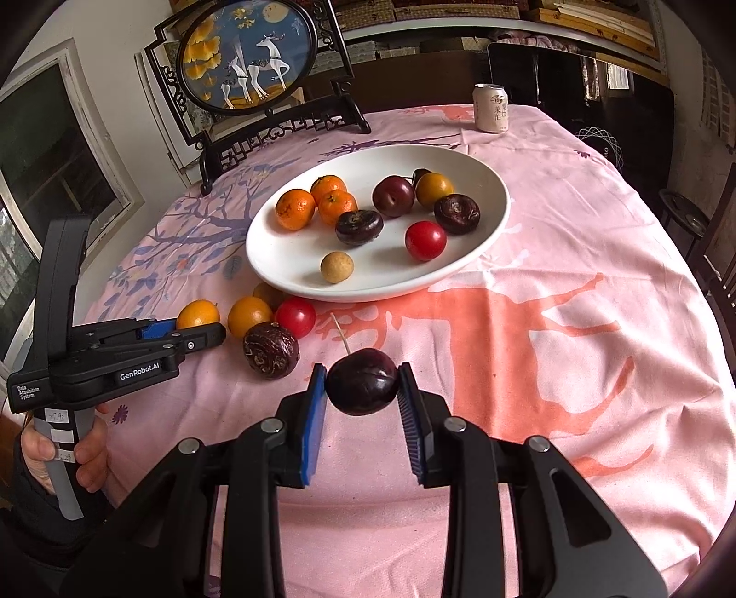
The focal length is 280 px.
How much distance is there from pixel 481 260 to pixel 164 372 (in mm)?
234

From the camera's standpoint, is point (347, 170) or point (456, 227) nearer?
point (456, 227)

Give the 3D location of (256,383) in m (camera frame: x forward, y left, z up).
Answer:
(0.187, 0.077, -0.060)

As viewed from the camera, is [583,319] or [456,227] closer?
[583,319]

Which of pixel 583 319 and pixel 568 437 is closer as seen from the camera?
pixel 568 437

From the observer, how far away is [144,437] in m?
0.165

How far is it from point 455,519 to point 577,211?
297 mm

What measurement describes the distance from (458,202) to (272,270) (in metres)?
0.170

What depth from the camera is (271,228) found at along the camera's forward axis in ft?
0.939

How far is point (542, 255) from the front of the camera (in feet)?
0.649

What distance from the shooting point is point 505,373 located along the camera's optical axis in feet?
0.492

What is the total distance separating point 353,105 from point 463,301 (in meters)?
0.516

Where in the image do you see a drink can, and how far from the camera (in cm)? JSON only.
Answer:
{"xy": [491, 108], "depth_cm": 36.5}

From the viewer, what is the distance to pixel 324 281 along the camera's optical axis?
227 millimetres

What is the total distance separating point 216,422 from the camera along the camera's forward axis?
6.70 inches

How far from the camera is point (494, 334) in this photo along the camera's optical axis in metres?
0.168

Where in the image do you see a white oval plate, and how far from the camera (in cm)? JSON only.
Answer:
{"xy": [488, 184], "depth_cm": 23.8}

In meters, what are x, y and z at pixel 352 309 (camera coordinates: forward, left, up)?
(0.212, 0.009, -0.007)

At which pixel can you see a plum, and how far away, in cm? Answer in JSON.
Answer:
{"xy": [393, 197], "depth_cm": 24.4}

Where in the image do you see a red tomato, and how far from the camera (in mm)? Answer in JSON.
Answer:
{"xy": [426, 240], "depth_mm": 200}

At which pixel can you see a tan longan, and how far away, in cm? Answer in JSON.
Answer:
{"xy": [337, 267], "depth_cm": 20.9}

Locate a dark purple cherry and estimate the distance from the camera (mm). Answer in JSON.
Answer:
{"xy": [362, 382], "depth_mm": 107}

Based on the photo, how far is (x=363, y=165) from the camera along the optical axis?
331mm
